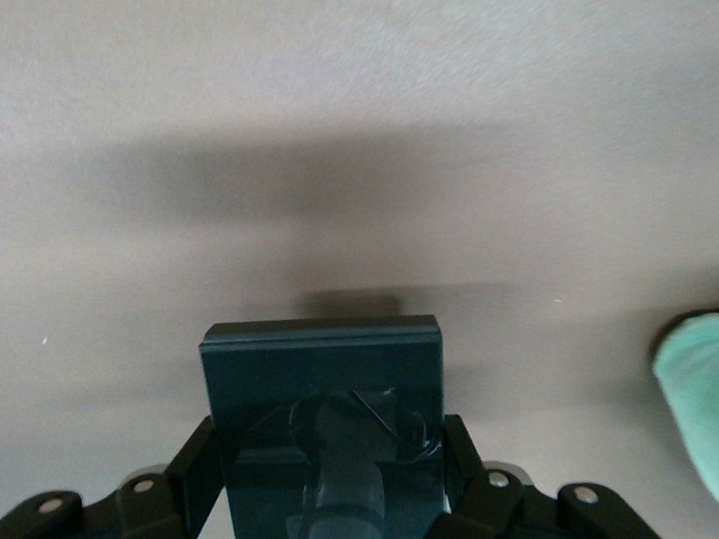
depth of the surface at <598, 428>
17.7 centimeters
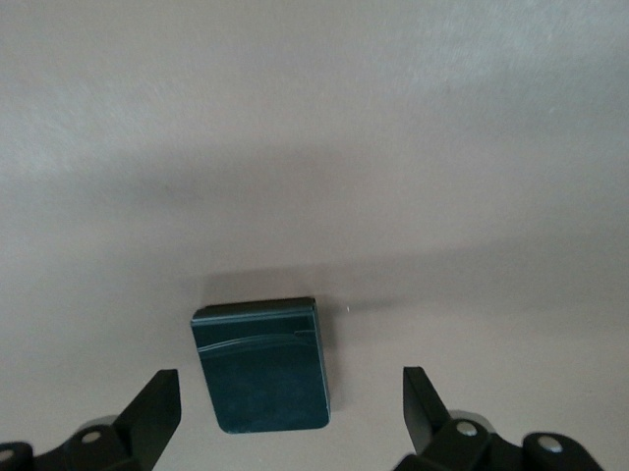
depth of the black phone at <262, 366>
21.9 centimeters
